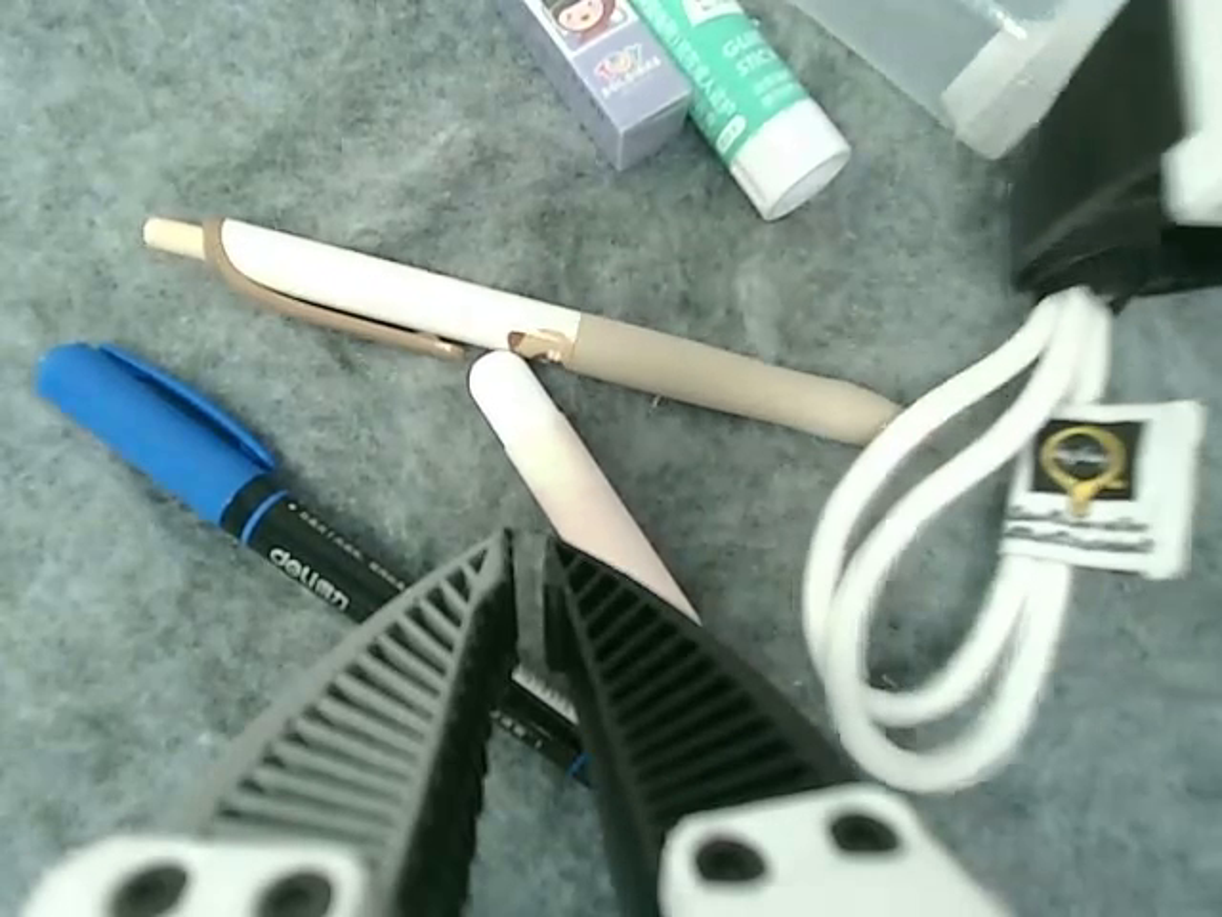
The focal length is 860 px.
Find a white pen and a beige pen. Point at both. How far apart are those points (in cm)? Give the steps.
White pen: pixel (575, 488), depth ≈ 16.1 cm
Beige pen: pixel (518, 335), depth ≈ 16.8 cm
Offset across the image ≈ 3.2 cm
Depth offset = 16.8 - 16.1 = 0.7 cm
Distance = √(offset across the image² + depth offset²) = √(3.2² + 0.7²) = 3.3 cm
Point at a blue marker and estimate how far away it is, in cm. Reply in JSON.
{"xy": [155, 430], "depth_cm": 15.8}
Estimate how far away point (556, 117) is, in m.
0.184
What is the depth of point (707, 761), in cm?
8.5
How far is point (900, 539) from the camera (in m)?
0.160
